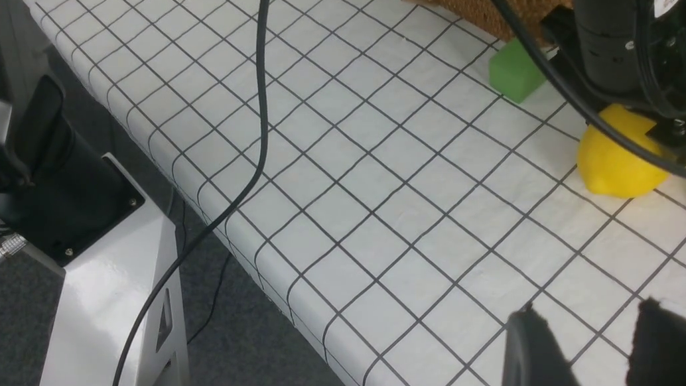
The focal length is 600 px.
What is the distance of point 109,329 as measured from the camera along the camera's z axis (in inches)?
21.34

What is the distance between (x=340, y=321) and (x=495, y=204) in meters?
0.157

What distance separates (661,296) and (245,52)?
46.0 centimetres

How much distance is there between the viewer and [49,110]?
482 millimetres

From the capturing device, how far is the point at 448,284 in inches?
18.08

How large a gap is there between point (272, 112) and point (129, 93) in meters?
0.175

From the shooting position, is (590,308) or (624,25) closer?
(624,25)

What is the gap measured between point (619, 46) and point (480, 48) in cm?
25.4

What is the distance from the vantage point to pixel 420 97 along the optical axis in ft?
1.850

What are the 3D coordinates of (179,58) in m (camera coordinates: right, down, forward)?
(-0.179, -0.148, 0.671)

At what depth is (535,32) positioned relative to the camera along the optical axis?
528mm

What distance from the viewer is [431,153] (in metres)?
0.528

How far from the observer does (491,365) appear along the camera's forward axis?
419 millimetres

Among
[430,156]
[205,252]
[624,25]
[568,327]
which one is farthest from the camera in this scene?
[205,252]

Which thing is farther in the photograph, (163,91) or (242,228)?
(163,91)

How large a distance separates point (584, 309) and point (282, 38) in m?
0.410

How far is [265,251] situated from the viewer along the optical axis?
20.25 inches

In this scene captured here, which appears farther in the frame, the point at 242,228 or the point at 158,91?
the point at 158,91

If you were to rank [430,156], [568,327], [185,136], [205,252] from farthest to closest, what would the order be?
[205,252] → [185,136] → [430,156] → [568,327]

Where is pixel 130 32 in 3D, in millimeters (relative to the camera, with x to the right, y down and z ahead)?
(-248, -188, 716)

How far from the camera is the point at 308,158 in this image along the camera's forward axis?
55.6 centimetres

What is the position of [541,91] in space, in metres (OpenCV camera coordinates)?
(0.176, -0.090, 0.535)

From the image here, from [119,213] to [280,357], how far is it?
803mm
